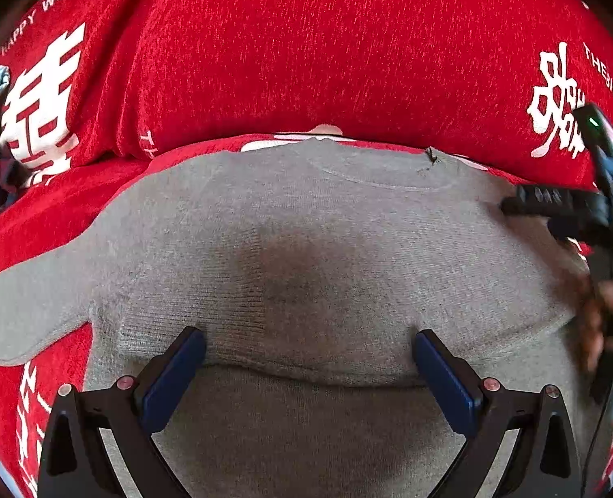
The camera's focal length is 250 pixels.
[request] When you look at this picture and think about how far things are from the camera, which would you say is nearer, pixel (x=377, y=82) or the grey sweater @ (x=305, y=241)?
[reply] grey sweater @ (x=305, y=241)
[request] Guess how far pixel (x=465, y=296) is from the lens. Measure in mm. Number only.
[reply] 125
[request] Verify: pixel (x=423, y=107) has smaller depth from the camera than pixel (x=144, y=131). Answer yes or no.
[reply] Yes.
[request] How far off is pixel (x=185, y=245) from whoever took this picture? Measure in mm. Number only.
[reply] 143
